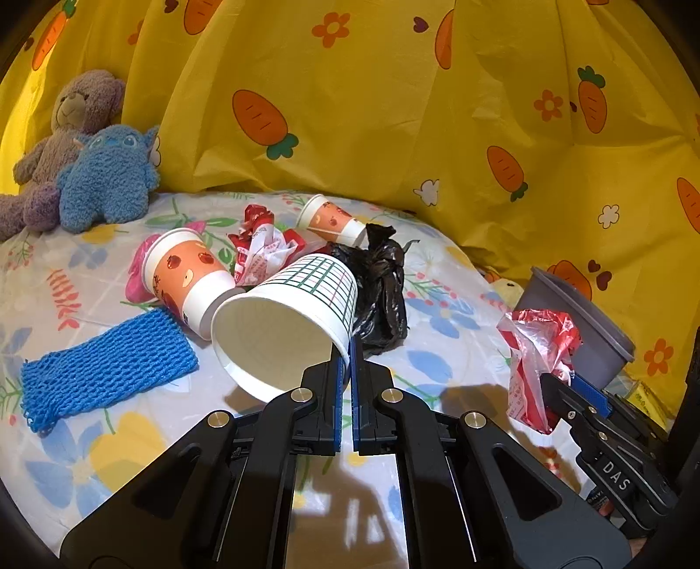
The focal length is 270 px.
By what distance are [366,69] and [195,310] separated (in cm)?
43.3

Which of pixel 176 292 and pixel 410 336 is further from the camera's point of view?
pixel 410 336

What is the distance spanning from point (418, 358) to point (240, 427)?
20.3 cm

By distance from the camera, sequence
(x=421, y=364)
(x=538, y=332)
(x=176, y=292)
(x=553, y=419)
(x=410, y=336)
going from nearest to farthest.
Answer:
(x=553, y=419) < (x=538, y=332) < (x=176, y=292) < (x=421, y=364) < (x=410, y=336)

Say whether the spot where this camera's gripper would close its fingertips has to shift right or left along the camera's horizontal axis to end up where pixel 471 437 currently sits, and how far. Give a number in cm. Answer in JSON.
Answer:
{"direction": "right", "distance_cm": 3.4}

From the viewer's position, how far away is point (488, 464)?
0.155 feet

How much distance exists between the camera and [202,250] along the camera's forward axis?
19.8 cm

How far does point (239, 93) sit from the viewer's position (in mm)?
362

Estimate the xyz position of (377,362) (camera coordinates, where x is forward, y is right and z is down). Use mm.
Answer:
(225, 27, 74)

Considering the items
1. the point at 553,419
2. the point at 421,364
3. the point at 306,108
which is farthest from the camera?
the point at 306,108

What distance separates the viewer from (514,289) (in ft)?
1.593

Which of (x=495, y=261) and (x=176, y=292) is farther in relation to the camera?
(x=495, y=261)

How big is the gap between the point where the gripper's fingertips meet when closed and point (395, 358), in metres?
0.120

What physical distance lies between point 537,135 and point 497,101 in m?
0.135

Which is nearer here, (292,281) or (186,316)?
(292,281)

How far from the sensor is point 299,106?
1.361 feet

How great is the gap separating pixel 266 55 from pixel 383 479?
59.0 centimetres

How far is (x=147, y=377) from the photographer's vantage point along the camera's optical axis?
0.451 feet

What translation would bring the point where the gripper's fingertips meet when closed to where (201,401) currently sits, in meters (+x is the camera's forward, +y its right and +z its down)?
(0.020, -0.100, 0.050)

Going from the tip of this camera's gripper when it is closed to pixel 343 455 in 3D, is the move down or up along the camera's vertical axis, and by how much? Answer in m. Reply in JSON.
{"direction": "down", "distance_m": 0.080}

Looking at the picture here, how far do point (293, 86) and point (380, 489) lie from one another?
56.4cm

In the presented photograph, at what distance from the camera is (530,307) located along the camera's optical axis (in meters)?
0.335

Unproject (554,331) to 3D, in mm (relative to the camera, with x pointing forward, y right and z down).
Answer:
(135, 139, 35)

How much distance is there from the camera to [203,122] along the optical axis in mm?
315

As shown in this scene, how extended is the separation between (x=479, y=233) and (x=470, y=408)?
0.518 metres

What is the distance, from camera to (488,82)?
41.2cm

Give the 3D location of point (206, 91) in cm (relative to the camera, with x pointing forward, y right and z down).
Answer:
(28.1, -20.8, -27.7)
